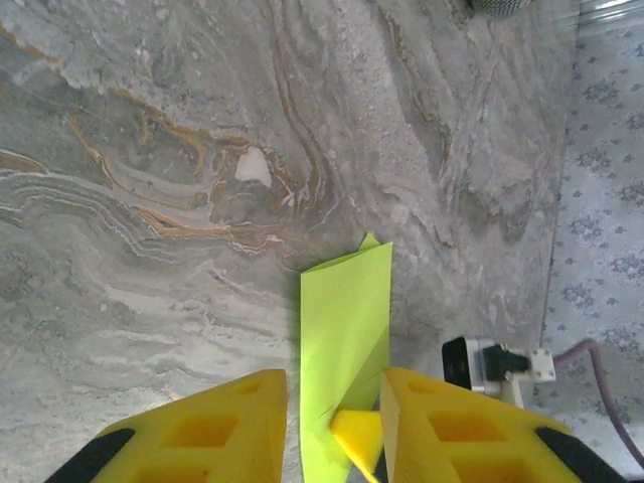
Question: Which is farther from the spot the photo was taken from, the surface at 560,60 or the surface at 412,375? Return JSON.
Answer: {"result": "surface at 560,60"}

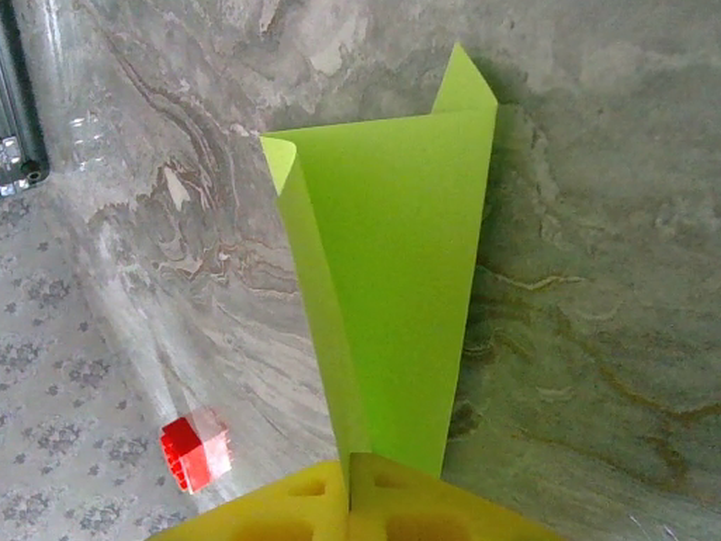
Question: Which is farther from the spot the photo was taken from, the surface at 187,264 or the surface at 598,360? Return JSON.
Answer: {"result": "surface at 187,264"}

